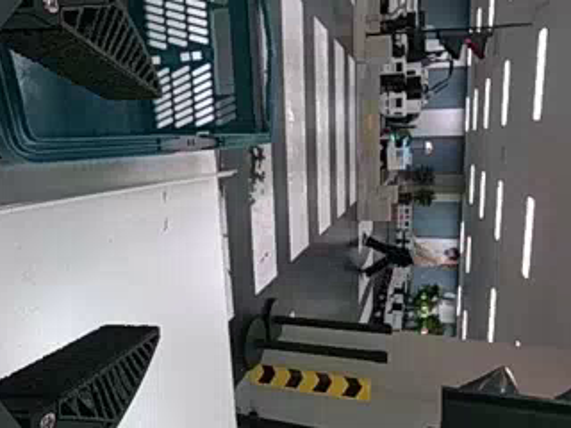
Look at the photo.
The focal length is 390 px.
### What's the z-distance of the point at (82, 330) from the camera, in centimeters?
approximately 39.3 centimeters

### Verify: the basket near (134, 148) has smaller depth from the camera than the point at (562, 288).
yes

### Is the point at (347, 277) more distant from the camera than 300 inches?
no

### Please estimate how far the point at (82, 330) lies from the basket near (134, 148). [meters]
approximately 0.251 meters

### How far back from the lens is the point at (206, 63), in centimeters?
approximately 43.8 centimeters

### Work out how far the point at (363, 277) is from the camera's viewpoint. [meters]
approximately 7.567 meters

